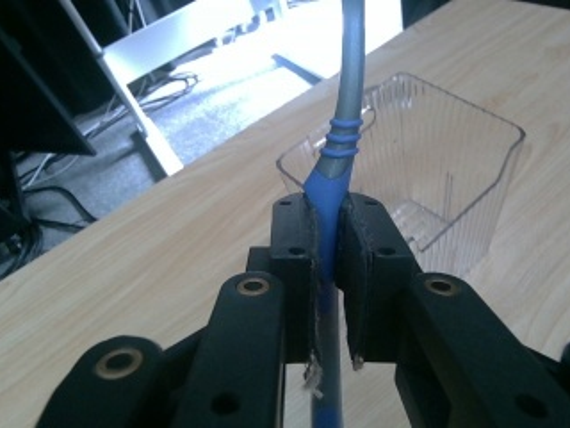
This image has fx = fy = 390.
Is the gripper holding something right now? Yes, the gripper is holding something between its jaws.
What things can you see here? I can see a black gripper, a slender blue and grey object, a clear plastic container, a wooden table, and cables on the floor.
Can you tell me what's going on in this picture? A black gripper holds a slender blue and grey object upright over a light wooden table, with a clear plastic container behind it and cables on the floor beyond.
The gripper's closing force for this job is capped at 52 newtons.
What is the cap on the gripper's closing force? The closing force is capped at 52 newtons.
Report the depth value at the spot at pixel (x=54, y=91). Maybe 1934 mm.
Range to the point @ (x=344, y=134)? The point @ (x=344, y=134) sits about 93 mm away.
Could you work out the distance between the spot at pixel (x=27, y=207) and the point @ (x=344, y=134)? About 1892 mm.
